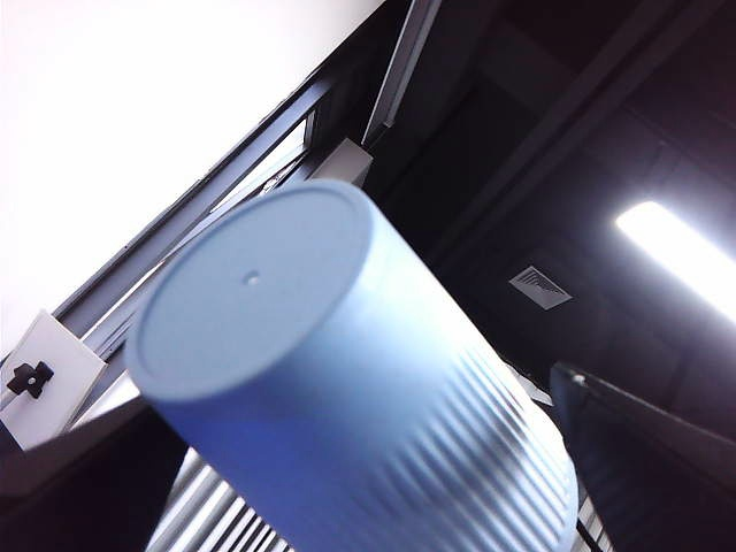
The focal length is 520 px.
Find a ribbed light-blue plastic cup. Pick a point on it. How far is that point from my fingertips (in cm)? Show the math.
Where the fingertips would meet: pixel (376, 382), depth: about 13.3 cm
Ribbed light-blue plastic cup: pixel (297, 344), depth: about 8.5 cm
Forward = object depth - fingertip depth = 8.5 - 13.3 = -4.8 cm
Right of the fingertips: about -1.3 cm
Down from the fingertips: about -1.6 cm
Straight-line distance = sqrt(forward^2 + right^2 + down^2) = sqrt((-4.8)^2 + (-1.3)^2 + (-1.6)^2) = 5.2 cm
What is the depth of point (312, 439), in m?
0.090
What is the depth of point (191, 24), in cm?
115.6
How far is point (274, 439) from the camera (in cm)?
9.0
